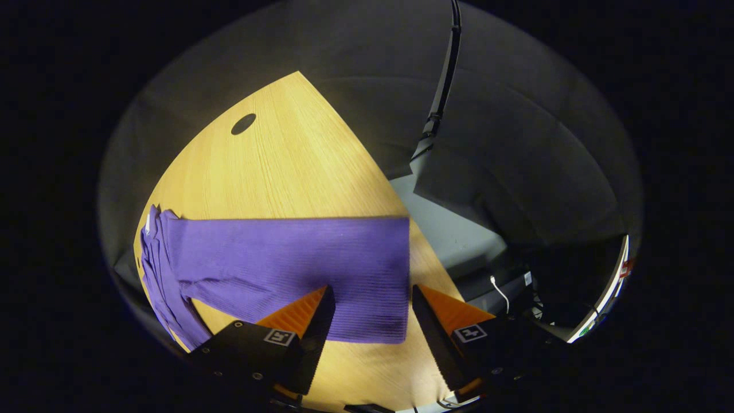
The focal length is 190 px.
1. I'd like to know which is nearer the camera: pixel [444, 148] or the wooden table at [287, 160].
The wooden table at [287, 160].
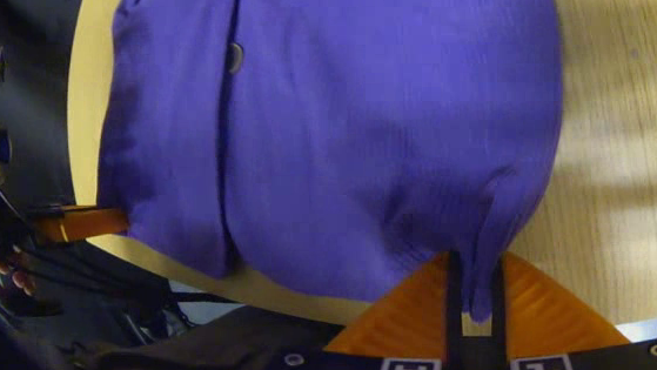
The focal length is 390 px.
2. I'd like to know which is nearer the camera: pixel [397, 251] or pixel [542, 132].
Pixel [542, 132].
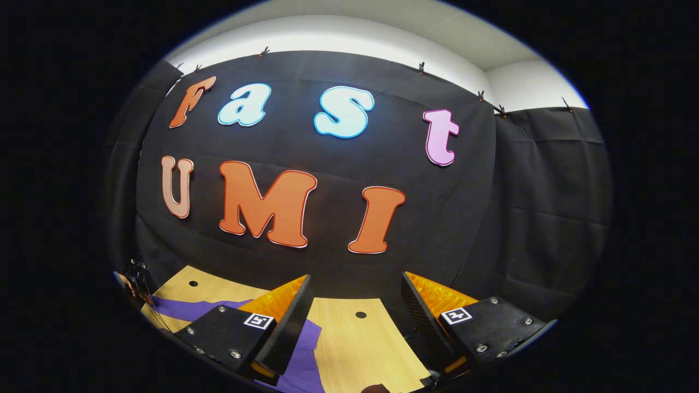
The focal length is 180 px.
3. I'd like to know which is nearer the camera: pixel [426, 129] or pixel [241, 112].
Pixel [241, 112].
